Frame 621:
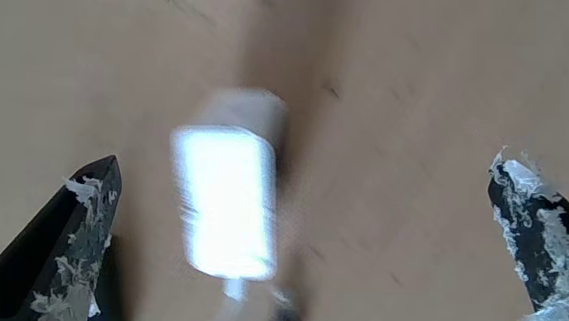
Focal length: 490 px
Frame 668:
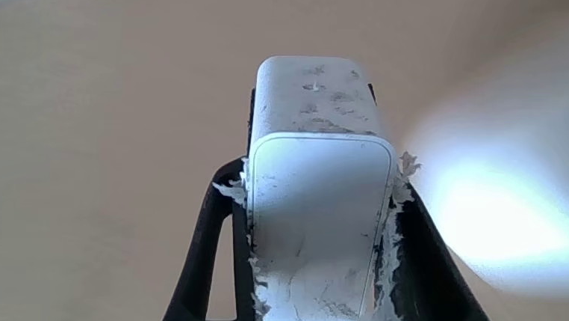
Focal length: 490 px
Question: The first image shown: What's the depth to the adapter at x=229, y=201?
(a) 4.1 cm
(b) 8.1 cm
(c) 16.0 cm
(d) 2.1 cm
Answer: (c)

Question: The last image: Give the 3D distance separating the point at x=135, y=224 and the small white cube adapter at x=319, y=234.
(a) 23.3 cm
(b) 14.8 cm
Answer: (b)

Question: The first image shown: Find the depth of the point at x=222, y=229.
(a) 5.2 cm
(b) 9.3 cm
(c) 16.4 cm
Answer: (c)

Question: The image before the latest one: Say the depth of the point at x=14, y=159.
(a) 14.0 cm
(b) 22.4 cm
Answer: (b)

